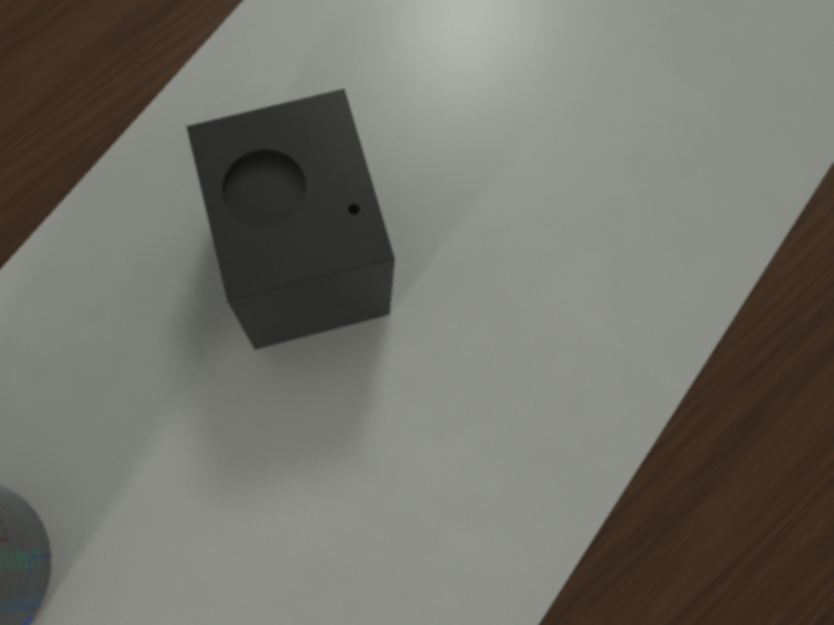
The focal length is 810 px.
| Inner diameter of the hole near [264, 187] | 3 centimeters |
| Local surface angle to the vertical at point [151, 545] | 90 degrees |
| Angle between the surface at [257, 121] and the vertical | 90 degrees |
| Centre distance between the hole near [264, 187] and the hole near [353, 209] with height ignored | 3 centimeters |
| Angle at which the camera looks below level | 73 degrees |
